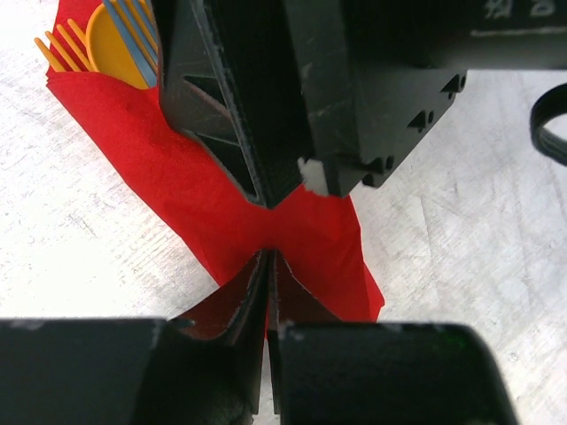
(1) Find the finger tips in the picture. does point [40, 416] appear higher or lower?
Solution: In the picture, point [40, 416] appears lower than the finger tips.
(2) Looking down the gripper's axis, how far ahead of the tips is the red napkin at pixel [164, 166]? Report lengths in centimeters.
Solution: 3 centimetres more.
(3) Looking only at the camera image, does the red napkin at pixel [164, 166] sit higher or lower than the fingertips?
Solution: The red napkin at pixel [164, 166] is higher in the camera image.
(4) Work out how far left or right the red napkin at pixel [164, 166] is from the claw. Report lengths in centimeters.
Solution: Roughly 5 centimetres left for the red napkin at pixel [164, 166].
